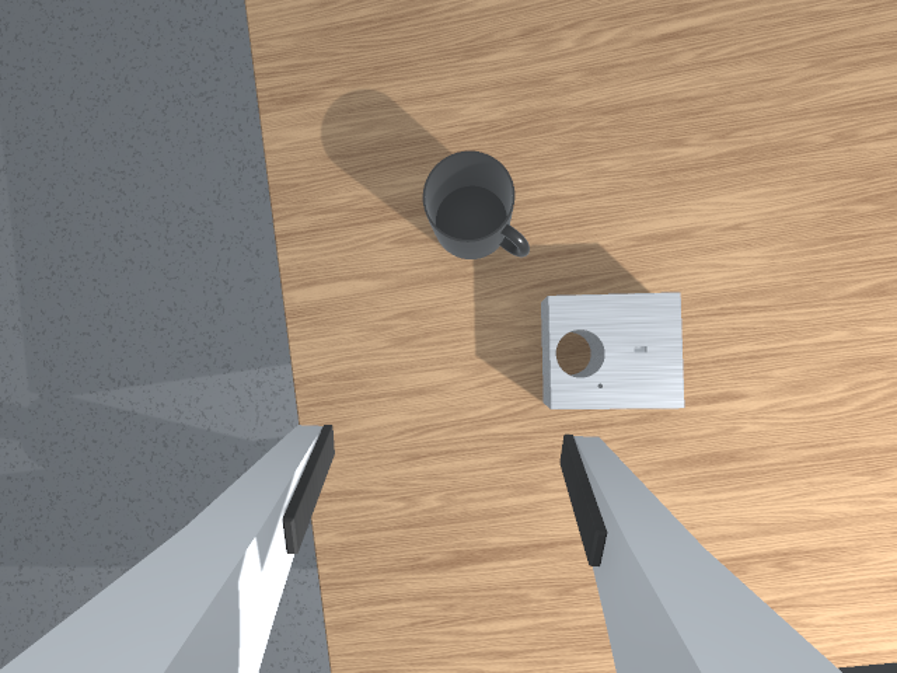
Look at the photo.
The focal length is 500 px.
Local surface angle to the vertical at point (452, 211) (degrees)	90
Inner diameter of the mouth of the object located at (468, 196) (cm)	7.2
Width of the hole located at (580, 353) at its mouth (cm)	4.1
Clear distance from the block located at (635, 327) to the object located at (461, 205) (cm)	4.1
